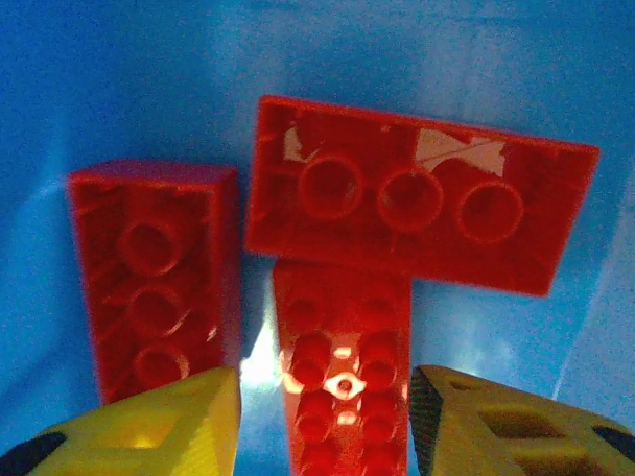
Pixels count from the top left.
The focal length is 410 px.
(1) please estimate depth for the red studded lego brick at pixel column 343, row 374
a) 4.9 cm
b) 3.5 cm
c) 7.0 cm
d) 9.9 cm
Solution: d
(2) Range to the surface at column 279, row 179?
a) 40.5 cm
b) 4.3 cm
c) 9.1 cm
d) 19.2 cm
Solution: c
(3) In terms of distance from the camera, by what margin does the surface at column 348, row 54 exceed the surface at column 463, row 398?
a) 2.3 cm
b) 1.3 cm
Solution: a
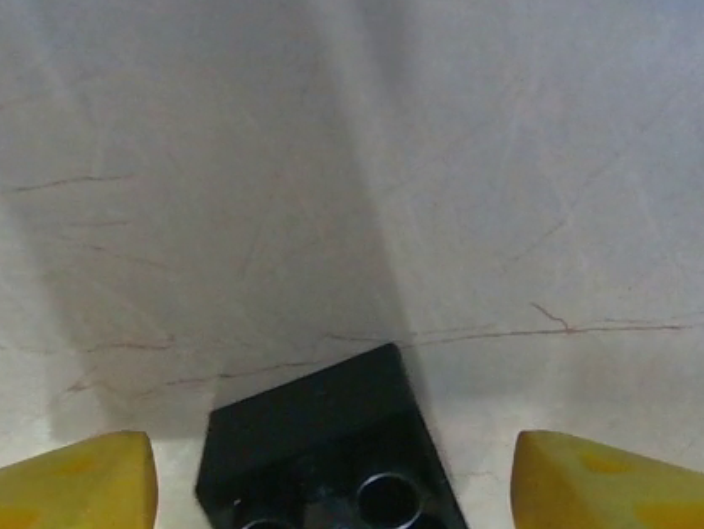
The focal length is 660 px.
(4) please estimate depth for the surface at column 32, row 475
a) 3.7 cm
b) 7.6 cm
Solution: b
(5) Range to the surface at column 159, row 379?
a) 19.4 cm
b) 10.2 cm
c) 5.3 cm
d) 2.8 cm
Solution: b
